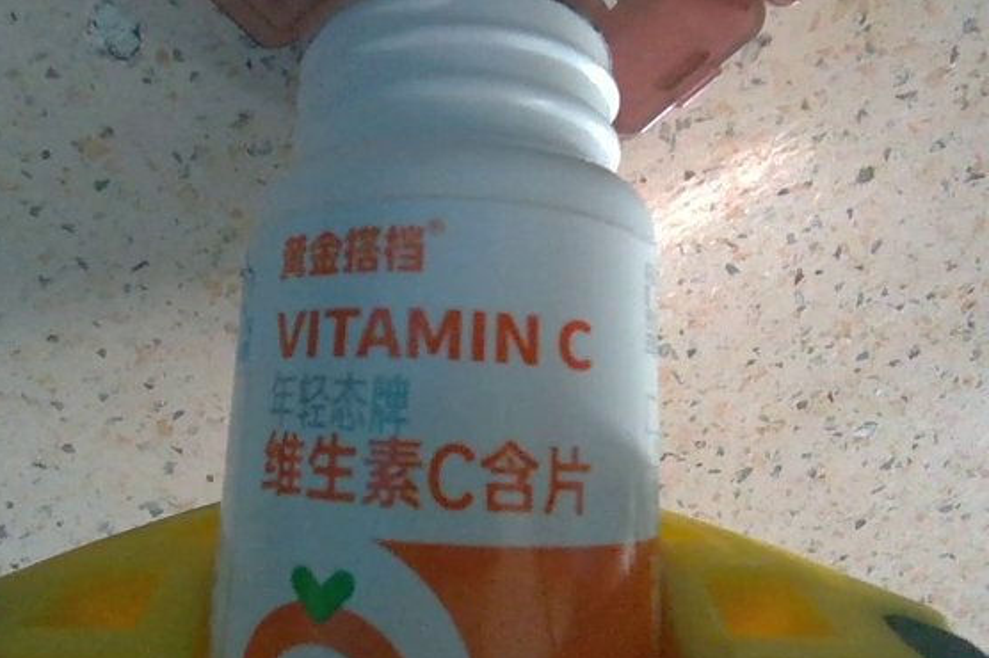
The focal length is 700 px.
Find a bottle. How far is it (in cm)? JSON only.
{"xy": [442, 495], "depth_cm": 5.1}
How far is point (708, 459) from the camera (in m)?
0.155
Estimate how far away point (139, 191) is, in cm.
11.6
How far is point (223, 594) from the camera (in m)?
0.062
